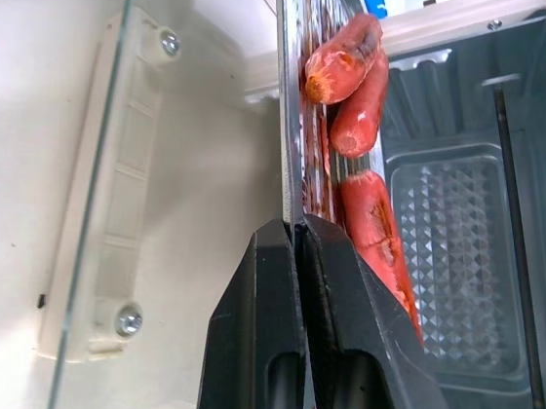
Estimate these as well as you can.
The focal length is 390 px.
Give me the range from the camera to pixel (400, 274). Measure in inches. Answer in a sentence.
Seen from the camera, pixel (400, 274) lies at a depth of 6.1 inches.
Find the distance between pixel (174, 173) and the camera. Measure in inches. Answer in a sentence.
In this image, the depth of pixel (174, 173) is roughly 8.2 inches.
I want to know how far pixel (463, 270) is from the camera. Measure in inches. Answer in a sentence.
The estimated depth of pixel (463, 270) from the camera is 13.5 inches.
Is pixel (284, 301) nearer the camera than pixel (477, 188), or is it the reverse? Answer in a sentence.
For pixel (284, 301) versus pixel (477, 188), closer to the camera is pixel (284, 301).
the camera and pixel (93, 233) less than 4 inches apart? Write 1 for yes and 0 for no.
0
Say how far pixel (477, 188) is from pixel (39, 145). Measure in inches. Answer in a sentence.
Going straight from pixel (477, 188) to pixel (39, 145) covers 13.5 inches.
